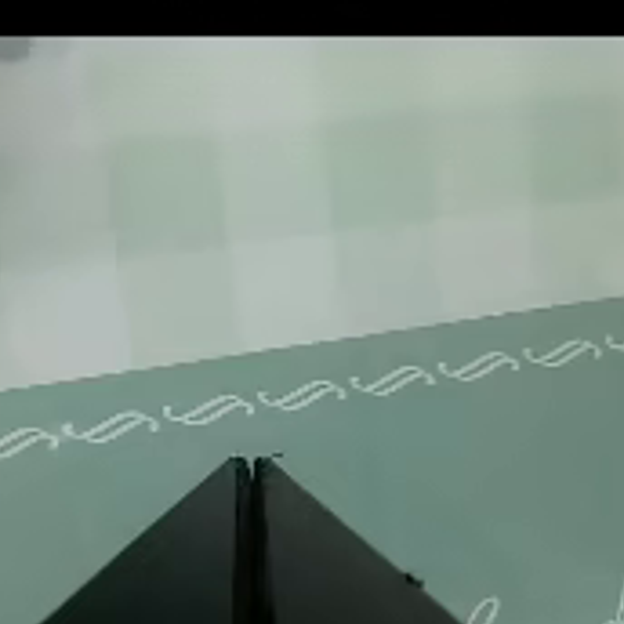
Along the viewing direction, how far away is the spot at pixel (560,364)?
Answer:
34.1 centimeters
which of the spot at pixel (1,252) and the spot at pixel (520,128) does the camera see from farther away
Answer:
the spot at pixel (520,128)
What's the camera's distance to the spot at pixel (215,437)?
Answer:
30.7 centimeters
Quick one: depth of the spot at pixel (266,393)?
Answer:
31.1 centimeters
